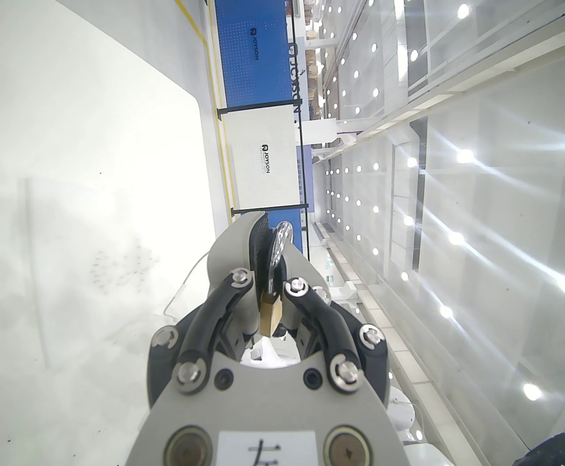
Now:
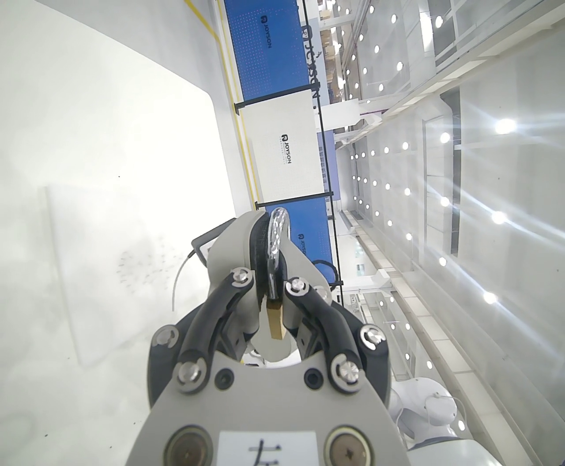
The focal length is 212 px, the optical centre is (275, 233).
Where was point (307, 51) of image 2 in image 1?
[292, 67]
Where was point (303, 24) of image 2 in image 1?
[290, 41]
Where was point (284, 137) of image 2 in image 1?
[264, 146]
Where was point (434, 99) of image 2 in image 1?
[404, 126]
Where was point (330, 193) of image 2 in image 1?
[305, 205]
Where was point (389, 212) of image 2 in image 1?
[358, 227]
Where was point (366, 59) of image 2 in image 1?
[345, 82]
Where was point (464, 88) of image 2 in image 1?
[431, 118]
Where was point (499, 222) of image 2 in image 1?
[455, 243]
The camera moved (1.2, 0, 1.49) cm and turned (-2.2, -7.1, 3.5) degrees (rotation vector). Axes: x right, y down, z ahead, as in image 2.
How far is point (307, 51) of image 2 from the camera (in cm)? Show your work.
In image 1: (292, 67)
Lens distortion: too large to triangulate
Depth ≈ 263.8 cm
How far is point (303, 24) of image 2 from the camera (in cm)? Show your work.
In image 1: (290, 41)
Lens distortion: too large to triangulate
Depth ≈ 253.0 cm
